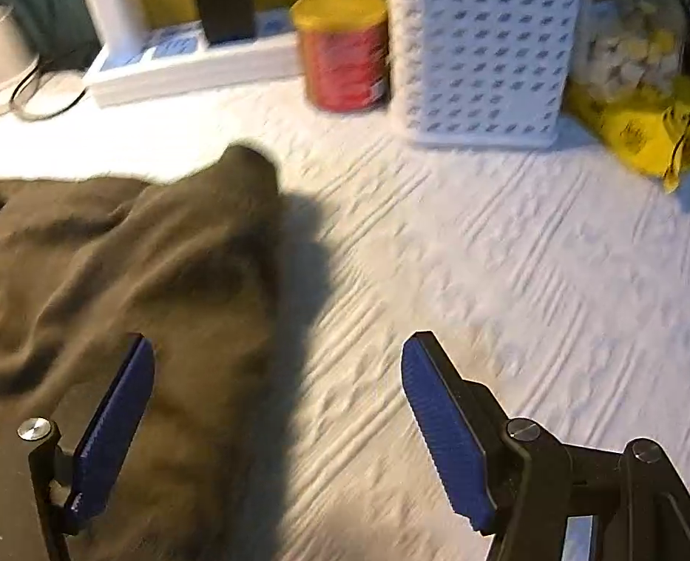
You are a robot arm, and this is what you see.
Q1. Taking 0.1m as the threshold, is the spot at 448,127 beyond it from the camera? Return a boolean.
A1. True

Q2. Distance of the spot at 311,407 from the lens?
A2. 16.2cm.

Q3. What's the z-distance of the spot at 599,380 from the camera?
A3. 15.7cm.

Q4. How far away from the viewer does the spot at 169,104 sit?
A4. 27.6cm.

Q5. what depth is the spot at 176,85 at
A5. 27.5cm.

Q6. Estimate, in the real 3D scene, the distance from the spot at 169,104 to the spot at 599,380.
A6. 29.5cm.

